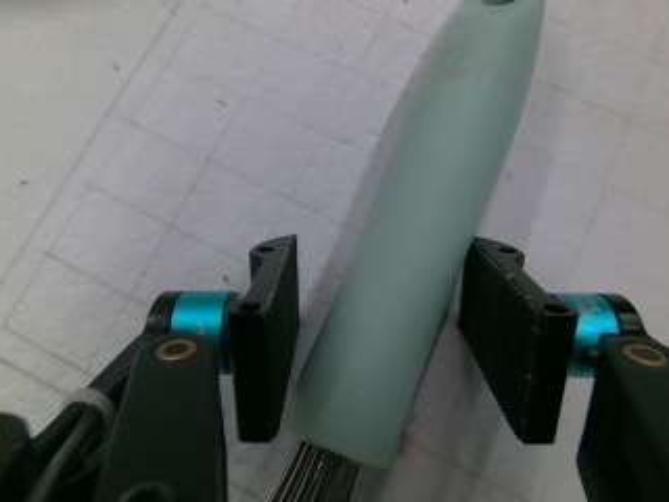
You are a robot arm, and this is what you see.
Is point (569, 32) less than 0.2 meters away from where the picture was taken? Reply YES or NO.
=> YES
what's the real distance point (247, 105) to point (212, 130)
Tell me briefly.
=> Approximately 0.012 meters.
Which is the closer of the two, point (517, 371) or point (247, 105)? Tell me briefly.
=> Point (517, 371) is closer.
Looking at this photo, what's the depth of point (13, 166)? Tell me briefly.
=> Around 0.120 meters.
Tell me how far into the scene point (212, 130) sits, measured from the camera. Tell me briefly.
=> 0.121 meters.
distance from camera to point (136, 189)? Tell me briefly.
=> Looks like 0.118 meters.
